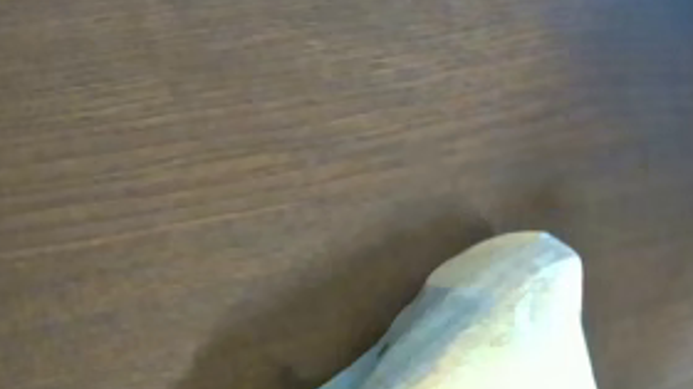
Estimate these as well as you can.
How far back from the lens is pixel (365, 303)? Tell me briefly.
Maybe 0.331 m.
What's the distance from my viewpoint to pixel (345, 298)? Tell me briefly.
Estimated at 0.329 m.
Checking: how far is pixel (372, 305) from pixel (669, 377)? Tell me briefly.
Best guess: 0.147 m.
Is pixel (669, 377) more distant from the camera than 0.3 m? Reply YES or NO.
YES
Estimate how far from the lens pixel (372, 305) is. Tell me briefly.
Close to 0.332 m.
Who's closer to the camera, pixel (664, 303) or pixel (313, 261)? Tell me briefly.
Pixel (313, 261) is nearer the lens.
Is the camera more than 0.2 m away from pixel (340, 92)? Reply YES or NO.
YES
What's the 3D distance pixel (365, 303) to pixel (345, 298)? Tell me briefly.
It's about 0.009 m.
